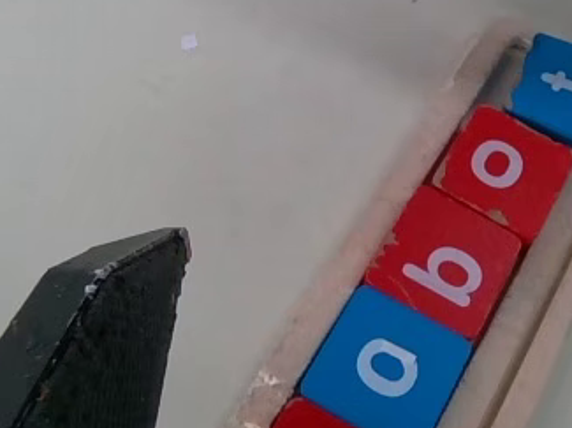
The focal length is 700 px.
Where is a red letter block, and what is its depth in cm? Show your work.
Pixel: (502, 166)
Edge pixels: (453, 144), (555, 199)
Apparent size = √((555 - 453)² + (199 - 144)²) = 116 px
Real size ≈ 3.0 cm
Distance = focal length × real size / apparent size = 700 × 3.0 / 116 = 18.1 cm
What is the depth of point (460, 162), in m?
0.183
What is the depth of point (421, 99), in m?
0.196
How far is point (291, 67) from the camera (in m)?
0.196
